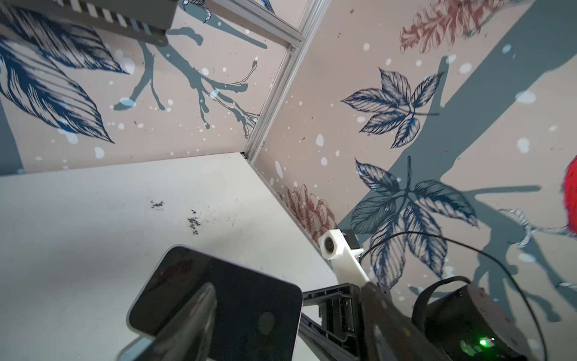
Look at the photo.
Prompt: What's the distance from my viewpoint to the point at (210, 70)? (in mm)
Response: Approx. 522 millimetres.

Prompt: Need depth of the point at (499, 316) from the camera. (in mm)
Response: Approx. 192 millimetres.

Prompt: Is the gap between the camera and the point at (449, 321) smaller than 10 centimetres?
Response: Nope.

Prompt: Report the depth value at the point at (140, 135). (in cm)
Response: Approx. 51.3 centimetres.

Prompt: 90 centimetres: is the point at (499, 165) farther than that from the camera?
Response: Nope.

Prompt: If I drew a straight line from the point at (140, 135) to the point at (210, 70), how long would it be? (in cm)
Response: Approx. 23.4 centimetres.

